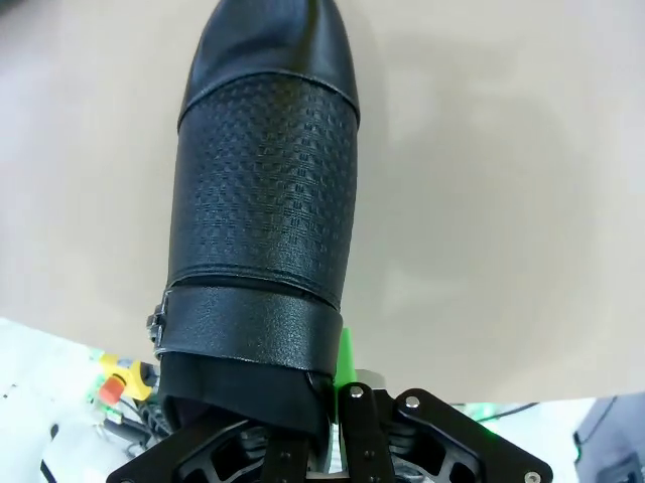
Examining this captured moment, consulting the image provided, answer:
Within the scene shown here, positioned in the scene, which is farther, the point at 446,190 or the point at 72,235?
the point at 72,235

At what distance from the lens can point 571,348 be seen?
271 mm

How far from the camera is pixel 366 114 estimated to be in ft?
0.726

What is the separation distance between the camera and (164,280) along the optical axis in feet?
0.996

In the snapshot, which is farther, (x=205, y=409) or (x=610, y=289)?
(x=610, y=289)

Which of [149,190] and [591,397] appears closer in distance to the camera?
[149,190]

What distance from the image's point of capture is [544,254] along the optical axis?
240mm

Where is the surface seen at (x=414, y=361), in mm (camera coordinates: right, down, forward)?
(80, 98, 299)

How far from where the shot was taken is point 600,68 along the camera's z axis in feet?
0.577

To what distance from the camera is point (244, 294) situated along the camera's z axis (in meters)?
0.104

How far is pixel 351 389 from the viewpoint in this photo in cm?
10.8

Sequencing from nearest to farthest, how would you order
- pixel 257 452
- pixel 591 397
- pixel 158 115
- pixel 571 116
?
pixel 257 452, pixel 571 116, pixel 158 115, pixel 591 397

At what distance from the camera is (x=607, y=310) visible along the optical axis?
9.82 inches

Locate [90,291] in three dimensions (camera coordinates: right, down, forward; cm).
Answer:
(-24.3, 4.5, 32.8)

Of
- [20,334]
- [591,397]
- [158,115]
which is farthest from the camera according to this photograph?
[20,334]

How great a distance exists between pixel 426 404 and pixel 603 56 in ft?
0.828

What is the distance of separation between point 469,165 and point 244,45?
16.5cm

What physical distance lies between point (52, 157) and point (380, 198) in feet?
0.971

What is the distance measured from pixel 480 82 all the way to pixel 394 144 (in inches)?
2.78

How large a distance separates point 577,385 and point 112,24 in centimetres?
53.1

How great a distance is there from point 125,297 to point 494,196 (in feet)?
1.097

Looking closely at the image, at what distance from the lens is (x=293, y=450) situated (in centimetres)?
8.5

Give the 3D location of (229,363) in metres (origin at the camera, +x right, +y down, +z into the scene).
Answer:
(-0.026, 0.033, 0.098)
